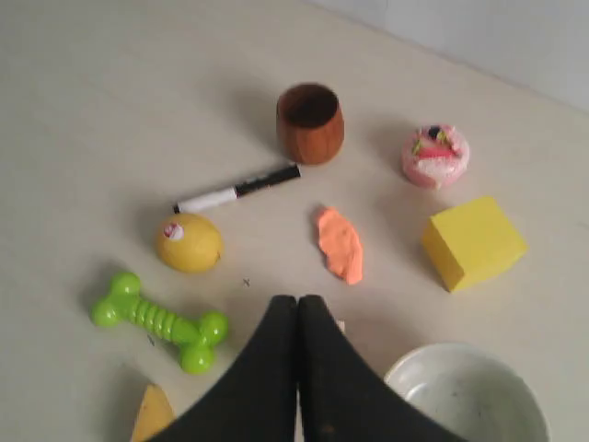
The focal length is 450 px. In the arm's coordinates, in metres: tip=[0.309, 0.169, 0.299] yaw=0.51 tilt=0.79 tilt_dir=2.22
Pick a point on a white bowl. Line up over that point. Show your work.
White bowl: pixel (458, 386)
Spot straight below the gripper: (335, 385)
Error right in the image ≈ 0.103 m
Error up in the image ≈ 0.000 m
Image right, in the arm's axes = (cos(yaw), sin(yaw)) = (cos(0.51), sin(0.51)) = (0.873, 0.488)
Image up, in the arm's axes = (-sin(yaw), cos(yaw)) = (-0.488, 0.873)
Move = error right × image right + error up × image up = 0.103 × (0.873, 0.488) + 0.000 × (-0.488, 0.873) = (0.090, 0.050) m
New position = tip + move = (0.309, 0.169) + (0.090, 0.050) = (0.399, 0.219) m
Distance to move = √(0.090² + 0.050²) = 0.103 m
Lined up to begin with (within 0.02 m)? 0.103 ≥ 0.02, so no
